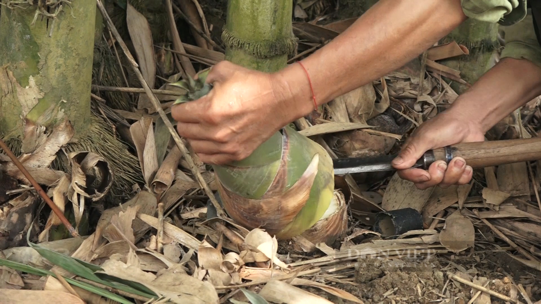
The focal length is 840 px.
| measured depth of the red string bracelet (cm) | 92.6 |
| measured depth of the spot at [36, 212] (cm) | 101.4 |
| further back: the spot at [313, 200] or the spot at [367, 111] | spot at [367, 111] |
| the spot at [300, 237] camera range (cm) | 103.4 |
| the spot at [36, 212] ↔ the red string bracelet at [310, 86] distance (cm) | 37.0 |
